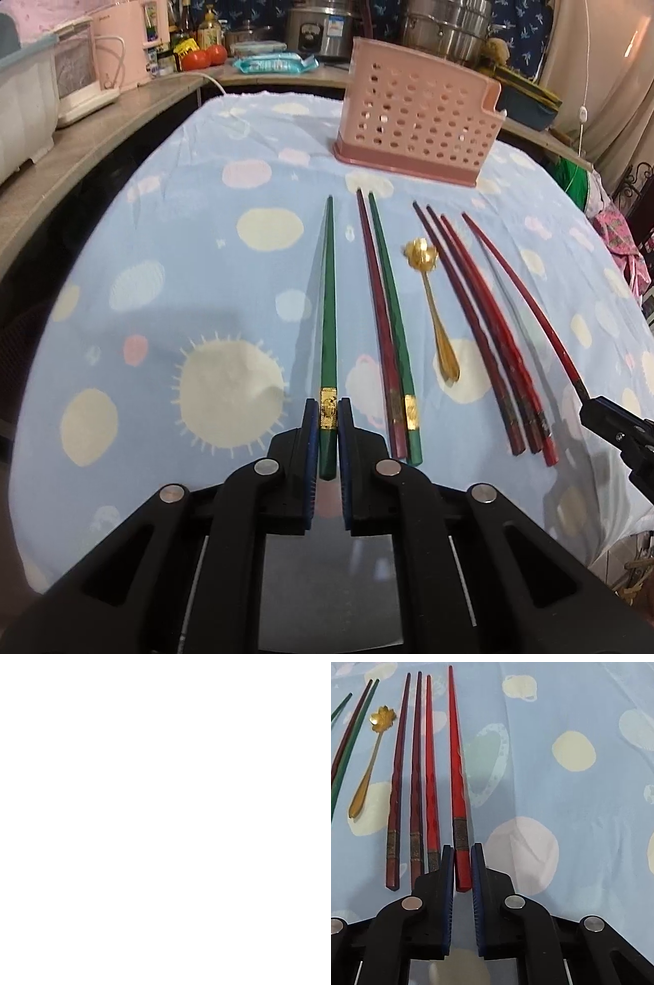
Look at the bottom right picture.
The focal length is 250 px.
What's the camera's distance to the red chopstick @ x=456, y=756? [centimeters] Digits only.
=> 18.7
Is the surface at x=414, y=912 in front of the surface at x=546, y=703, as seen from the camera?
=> Yes
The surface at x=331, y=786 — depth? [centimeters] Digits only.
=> 19.1
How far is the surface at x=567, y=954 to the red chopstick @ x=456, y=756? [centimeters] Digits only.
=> 15.6
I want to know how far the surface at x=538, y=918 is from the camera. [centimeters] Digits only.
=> 7.5
